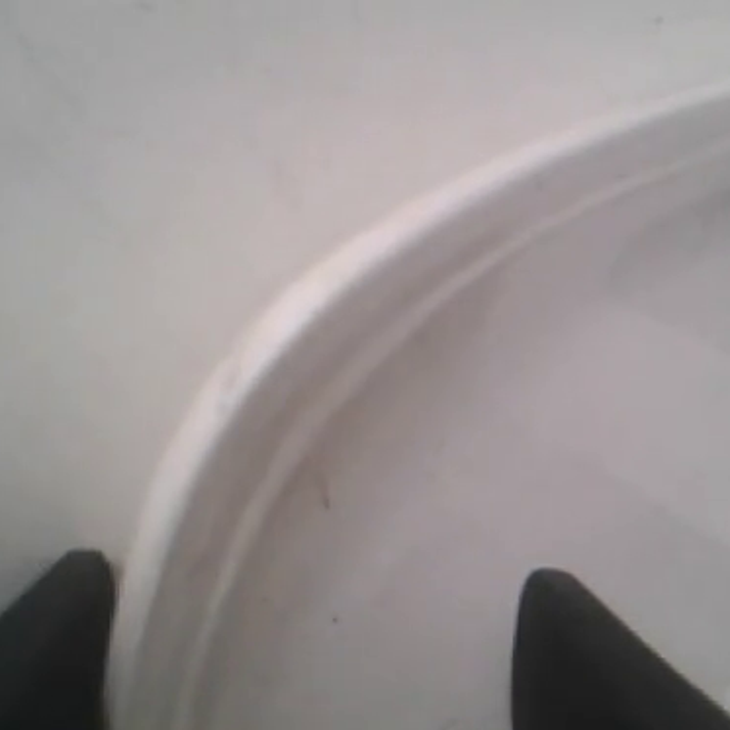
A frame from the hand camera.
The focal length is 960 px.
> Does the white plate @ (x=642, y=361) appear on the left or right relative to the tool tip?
right
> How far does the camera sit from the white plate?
164 millimetres
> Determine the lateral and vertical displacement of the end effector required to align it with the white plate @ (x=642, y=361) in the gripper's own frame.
right: 54 millimetres, up: 25 millimetres
